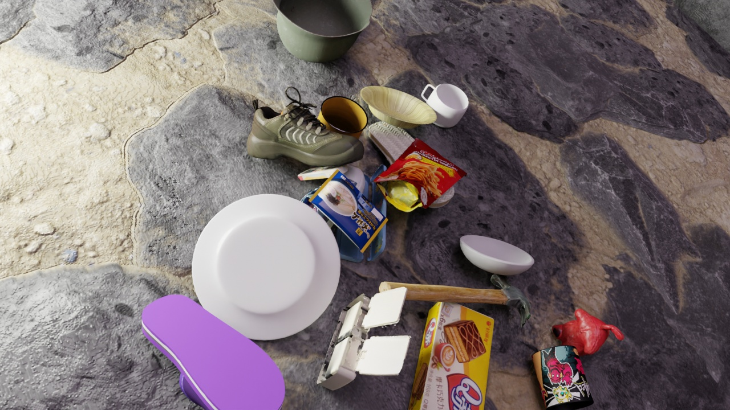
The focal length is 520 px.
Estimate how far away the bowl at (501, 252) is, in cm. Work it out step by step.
Opposite edges: (459, 239), (532, 265)
True size parallel to the image plane ~ 15.5 cm
Size in pixels = sqrt((532 - 459)**2 + (265 - 239)**2) = 77 px
Distance = focal length * true size / size in pixels = 520 * 15.5 / 77 = 104.7 cm
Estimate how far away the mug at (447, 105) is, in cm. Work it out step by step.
Opposite edges: (422, 98), (468, 98)
True size parallel to the image plane ~ 11.3 cm
Size in pixels = 468 - 422 = 46 px
Distance = focal length * true size / size in pixels = 520 * 11.3 / 46 = 127.7 cm
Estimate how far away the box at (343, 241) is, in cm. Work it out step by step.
Opposite edges: (378, 168), (375, 259)
True size parallel to the image plane ~ 17.8 cm
Size in pixels = sqrt((378 - 375)**2 + (259 - 168)**2) = 91 px
Distance = focal length * true size / size in pixels = 520 * 17.8 / 91 = 101.7 cm
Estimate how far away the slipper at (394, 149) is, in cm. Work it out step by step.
Opposite edges: (375, 122), (447, 203)
True size parallel to the image plane ~ 23.7 cm
Size in pixels = sqrt((447 - 375)**2 + (203 - 122)**2) = 108 px
Distance = focal length * true size / size in pixels = 520 * 23.7 / 108 = 114.1 cm
